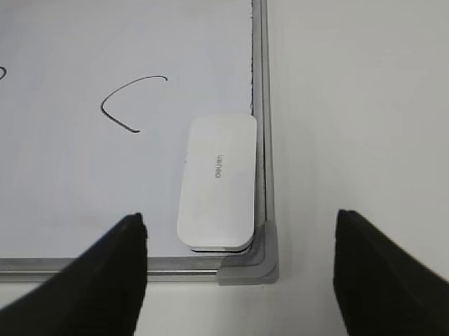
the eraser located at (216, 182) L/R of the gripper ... Left.
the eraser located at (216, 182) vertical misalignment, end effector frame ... 0.093 metres down.
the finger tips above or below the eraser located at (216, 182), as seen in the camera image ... Below.
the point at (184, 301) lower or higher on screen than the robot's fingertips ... Lower.
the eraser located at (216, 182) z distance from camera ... 0.348 metres.
